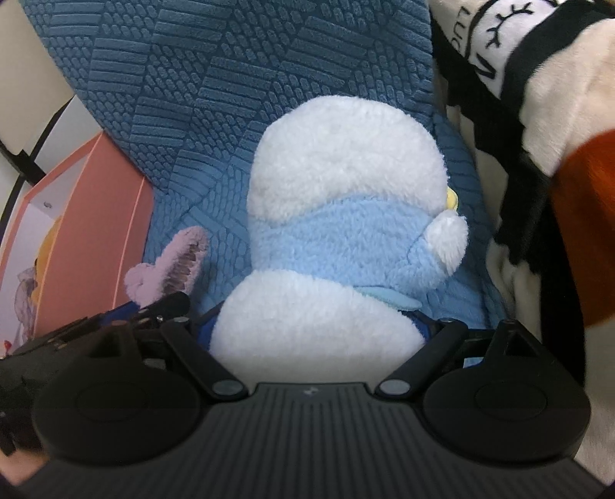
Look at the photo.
Which is nearer to us in this shot, the spot at pixel (239,111) or the spot at pixel (257,393)? Format: JSON
=> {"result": "spot at pixel (257,393)"}
Which is nearer to us in this shot, the spot at pixel (125,105) or the spot at pixel (311,374)? Format: JSON
=> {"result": "spot at pixel (311,374)"}
Which is nearer to us in this shot, the spot at pixel (82,316) or the spot at pixel (451,37)? Format: JSON
=> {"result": "spot at pixel (451,37)"}
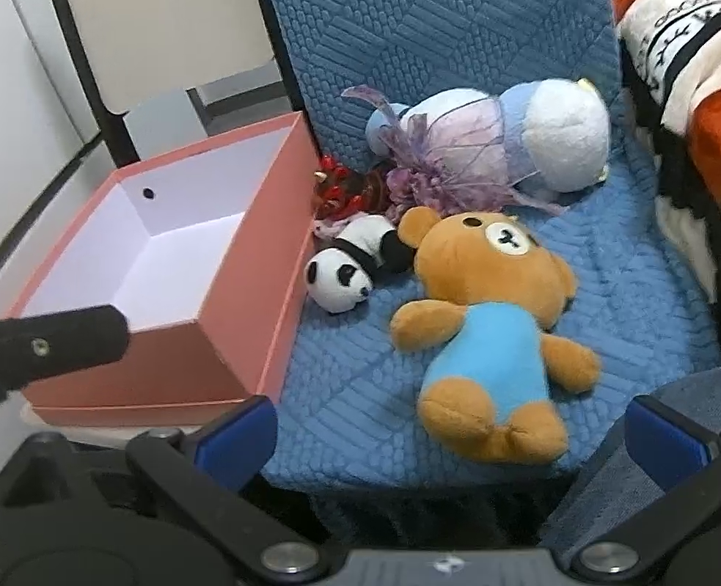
Which is nearer to us in this shot, the spot at pixel (328,178) or the spot at pixel (426,317)? Format: JSON
=> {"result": "spot at pixel (426,317)"}
Which is nearer to us in this shot, the spot at pixel (645,414) or the spot at pixel (381,58)? Format: JSON
=> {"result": "spot at pixel (645,414)"}
Which is nearer to us in this shot, the spot at pixel (455,361) or the spot at pixel (589,12)? Format: JSON
=> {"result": "spot at pixel (455,361)"}
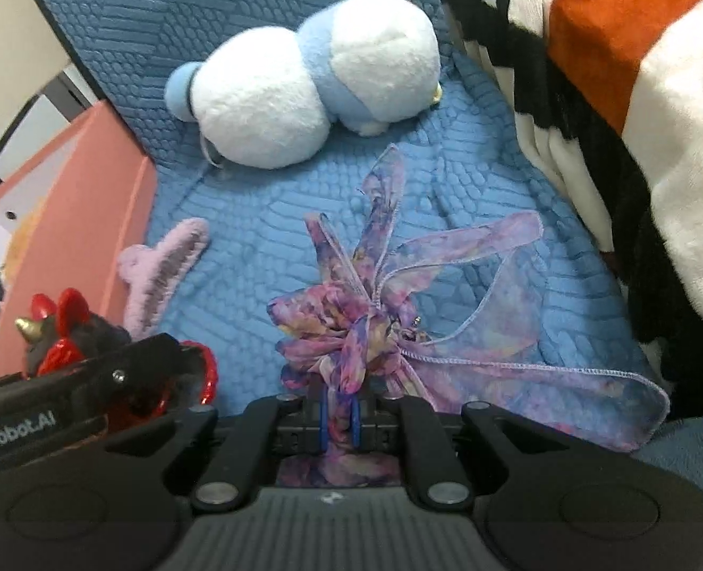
Which is nearer to us in this shot, the spot at pixel (270,232) or the spot at pixel (239,180)? Format: JSON
=> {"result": "spot at pixel (270,232)"}
Which is nearer to us in this shot, the spot at pixel (183,266) or the spot at pixel (661,307)? Format: JSON
=> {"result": "spot at pixel (661,307)"}
Which is nearer to us in this shot, the spot at pixel (515,429) or the spot at pixel (507,120)? Format: JSON
=> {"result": "spot at pixel (515,429)"}
